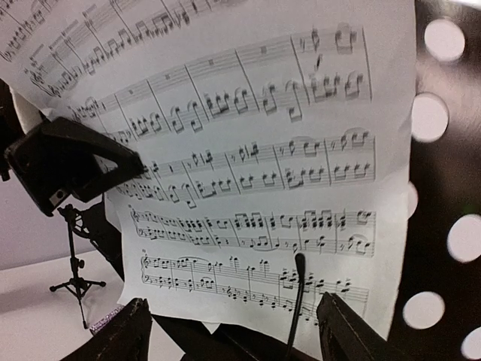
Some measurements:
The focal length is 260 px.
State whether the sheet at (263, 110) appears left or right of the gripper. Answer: Right
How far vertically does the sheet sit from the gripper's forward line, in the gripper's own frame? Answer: Up by 2.7in
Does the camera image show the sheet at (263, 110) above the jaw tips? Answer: Yes
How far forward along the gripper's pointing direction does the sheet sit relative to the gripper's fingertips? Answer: 1.8in
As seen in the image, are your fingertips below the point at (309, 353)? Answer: No
